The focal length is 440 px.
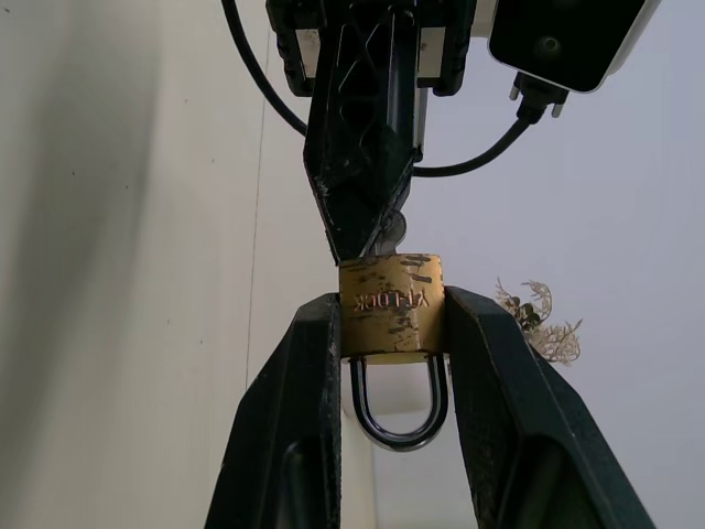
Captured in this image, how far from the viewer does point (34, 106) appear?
0.519ft

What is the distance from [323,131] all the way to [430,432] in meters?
0.073

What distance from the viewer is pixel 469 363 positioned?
0.079m

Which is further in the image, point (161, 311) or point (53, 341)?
point (161, 311)

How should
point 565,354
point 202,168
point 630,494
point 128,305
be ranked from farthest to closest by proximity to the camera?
point 565,354 → point 202,168 → point 128,305 → point 630,494

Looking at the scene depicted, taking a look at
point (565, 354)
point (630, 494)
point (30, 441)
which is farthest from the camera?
point (565, 354)

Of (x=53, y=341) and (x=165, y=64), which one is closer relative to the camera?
(x=53, y=341)

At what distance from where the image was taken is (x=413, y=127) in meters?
0.106

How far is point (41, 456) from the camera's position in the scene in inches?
5.57

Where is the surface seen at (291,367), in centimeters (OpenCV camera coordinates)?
(-0.9, 1.7, 7.1)

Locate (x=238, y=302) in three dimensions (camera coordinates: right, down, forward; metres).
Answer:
(-0.077, 0.028, 0.306)

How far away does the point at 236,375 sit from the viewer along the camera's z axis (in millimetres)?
288

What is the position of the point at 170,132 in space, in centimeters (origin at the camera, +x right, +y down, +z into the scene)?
(-10.1, -7.4, 24.6)

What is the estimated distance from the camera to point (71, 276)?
16.4 centimetres

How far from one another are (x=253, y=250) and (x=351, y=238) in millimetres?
251

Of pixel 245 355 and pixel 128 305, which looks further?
pixel 245 355

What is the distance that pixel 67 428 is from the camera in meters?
0.153

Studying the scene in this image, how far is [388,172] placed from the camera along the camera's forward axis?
0.336ft

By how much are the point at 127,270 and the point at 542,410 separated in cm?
18.7

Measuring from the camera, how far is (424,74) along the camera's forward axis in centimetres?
14.6

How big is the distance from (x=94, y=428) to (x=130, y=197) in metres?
0.103

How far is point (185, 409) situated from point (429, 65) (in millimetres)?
198

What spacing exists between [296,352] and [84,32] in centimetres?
19.7
